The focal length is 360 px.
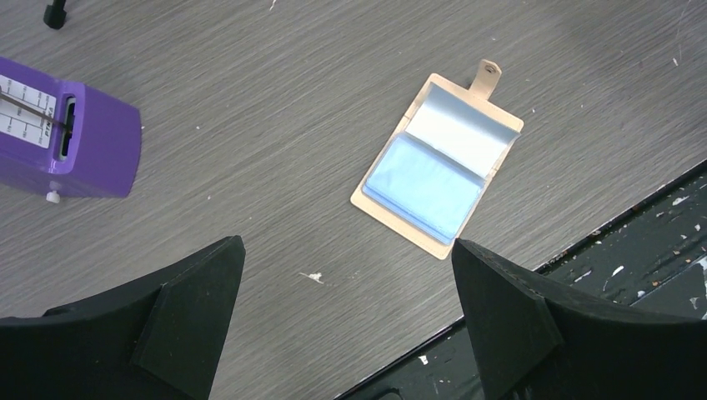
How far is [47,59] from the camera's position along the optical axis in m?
0.373

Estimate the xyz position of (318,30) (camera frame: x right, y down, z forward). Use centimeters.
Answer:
(-3.6, -17.8, 37.5)

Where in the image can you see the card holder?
[428,178]

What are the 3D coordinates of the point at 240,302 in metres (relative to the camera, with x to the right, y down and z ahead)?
(-0.103, 0.093, 0.327)

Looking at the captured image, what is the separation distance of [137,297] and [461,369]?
0.987 ft

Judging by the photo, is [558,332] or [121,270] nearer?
[558,332]

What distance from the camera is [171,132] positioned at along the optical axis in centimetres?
35.7

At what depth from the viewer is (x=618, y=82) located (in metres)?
0.362

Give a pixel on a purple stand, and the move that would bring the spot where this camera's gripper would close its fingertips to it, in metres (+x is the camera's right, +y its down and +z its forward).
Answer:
(67,137), offset (-0.234, -0.071, 0.146)

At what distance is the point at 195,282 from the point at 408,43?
0.342 metres

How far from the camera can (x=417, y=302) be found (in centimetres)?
32.6

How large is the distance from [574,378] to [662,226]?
0.365 m

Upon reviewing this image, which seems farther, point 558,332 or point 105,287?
point 105,287

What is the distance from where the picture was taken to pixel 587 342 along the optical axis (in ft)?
0.213

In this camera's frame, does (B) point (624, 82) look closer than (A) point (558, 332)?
No

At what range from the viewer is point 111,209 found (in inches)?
13.56

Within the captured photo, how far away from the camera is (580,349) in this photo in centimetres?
6.7

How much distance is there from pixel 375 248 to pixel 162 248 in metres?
0.200

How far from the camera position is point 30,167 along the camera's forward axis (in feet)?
0.901
